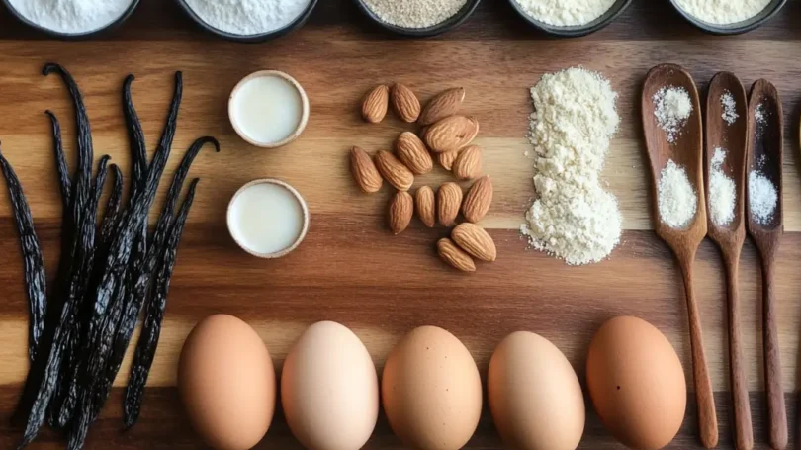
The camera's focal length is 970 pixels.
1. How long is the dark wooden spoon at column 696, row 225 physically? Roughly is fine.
Roughly 16 cm
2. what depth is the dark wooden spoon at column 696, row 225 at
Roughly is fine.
Roughly 40 cm
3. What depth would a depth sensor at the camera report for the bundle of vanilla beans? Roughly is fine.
Roughly 40 cm
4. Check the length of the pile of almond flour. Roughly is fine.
Roughly 8 cm
